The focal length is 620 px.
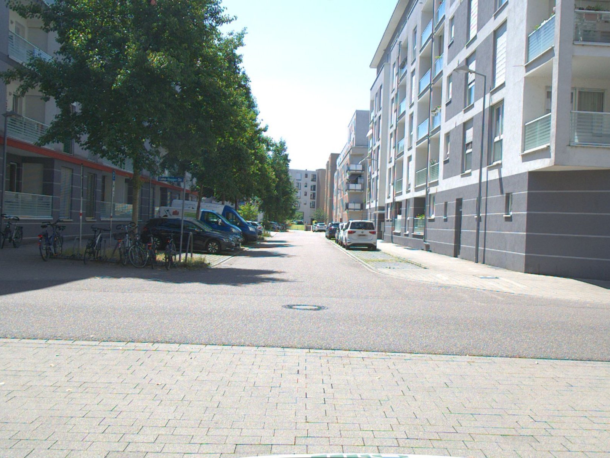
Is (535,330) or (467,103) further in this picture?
(467,103)

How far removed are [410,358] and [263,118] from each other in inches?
1553

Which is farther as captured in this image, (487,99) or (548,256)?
(487,99)

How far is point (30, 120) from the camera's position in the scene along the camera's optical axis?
24799 mm

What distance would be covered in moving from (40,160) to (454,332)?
23713 millimetres

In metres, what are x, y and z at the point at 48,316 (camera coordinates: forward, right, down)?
(8.71, -3.57, 1.16)

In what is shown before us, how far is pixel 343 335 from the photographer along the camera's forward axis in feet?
26.2

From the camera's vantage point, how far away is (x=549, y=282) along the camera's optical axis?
54.6 ft

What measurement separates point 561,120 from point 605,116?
156 inches

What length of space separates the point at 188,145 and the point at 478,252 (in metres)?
11.8

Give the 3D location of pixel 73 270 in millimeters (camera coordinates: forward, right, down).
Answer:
(16519, -6126, 1045)

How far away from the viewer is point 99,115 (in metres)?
19.3

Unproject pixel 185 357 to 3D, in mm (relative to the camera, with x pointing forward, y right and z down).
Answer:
(6640, -1275, 1308)

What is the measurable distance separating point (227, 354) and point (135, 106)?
44.9ft

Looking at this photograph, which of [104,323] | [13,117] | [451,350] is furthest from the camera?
[13,117]

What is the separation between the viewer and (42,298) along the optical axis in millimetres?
10621

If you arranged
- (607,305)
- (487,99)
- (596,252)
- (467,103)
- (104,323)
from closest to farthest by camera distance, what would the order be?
(104,323) → (607,305) → (596,252) → (487,99) → (467,103)

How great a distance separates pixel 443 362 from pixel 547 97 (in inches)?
631

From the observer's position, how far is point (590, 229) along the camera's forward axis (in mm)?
18114

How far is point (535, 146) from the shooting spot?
62.7ft

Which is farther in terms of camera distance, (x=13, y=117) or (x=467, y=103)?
(x=467, y=103)

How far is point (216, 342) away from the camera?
24.3 feet

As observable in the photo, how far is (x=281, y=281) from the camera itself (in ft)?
50.8
